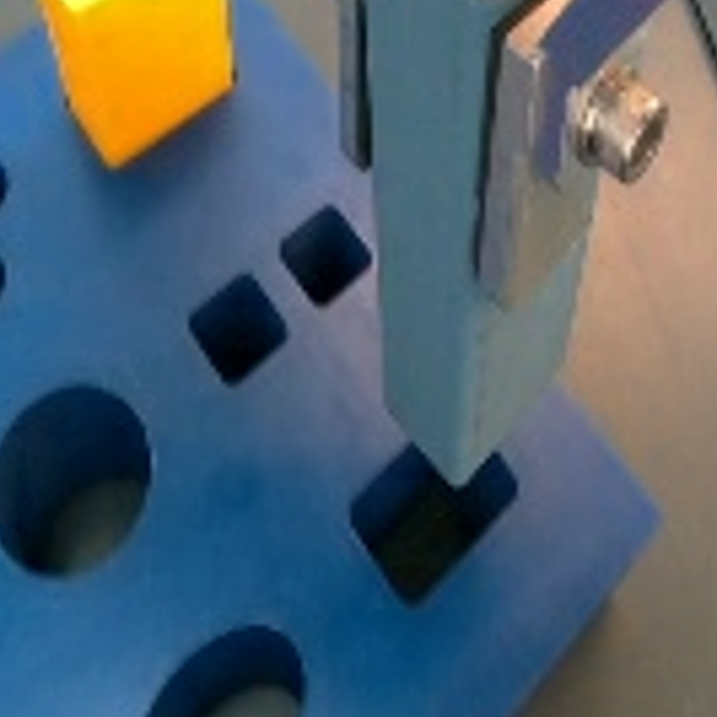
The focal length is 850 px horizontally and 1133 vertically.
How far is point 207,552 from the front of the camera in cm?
22.5

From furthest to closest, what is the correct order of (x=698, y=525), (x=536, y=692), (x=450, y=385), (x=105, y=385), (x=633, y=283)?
(x=633, y=283) > (x=698, y=525) > (x=536, y=692) > (x=105, y=385) > (x=450, y=385)

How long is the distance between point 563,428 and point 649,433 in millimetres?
73

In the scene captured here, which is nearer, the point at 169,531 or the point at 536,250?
the point at 536,250

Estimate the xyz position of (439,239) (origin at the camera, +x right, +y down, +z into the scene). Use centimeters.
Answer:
(1.5, -1.6, 15.1)

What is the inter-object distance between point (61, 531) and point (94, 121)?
9.8 centimetres

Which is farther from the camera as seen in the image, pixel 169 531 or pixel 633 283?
pixel 633 283

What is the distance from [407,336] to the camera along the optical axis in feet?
0.586

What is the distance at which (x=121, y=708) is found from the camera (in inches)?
8.25

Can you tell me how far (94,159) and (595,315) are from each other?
0.603ft

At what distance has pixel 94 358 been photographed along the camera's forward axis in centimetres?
24.6

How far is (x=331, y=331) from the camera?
25.2 centimetres

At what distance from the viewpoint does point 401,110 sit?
13.9 cm

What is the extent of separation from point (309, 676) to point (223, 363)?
93 mm

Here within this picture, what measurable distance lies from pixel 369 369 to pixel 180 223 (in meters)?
0.069

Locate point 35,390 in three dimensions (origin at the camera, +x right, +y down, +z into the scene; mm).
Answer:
(-91, 7, 241)

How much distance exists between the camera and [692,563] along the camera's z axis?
0.282 meters

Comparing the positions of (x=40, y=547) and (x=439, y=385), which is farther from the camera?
(x=40, y=547)

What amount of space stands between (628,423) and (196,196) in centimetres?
16.2

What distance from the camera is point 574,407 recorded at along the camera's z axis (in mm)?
246

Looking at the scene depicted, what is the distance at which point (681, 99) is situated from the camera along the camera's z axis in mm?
362

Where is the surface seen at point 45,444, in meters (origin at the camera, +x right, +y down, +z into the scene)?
(-0.092, 0.019, 0.254)

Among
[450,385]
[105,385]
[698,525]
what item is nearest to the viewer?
[450,385]
